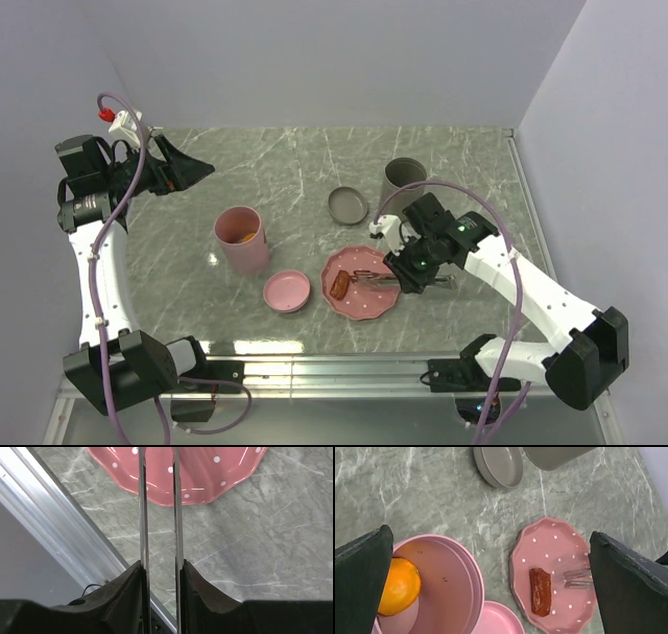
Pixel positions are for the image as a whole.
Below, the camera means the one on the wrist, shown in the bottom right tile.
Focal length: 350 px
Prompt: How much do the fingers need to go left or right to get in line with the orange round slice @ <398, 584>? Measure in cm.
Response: left 10.7

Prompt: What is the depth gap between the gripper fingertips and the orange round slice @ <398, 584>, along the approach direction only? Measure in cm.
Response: 7.9

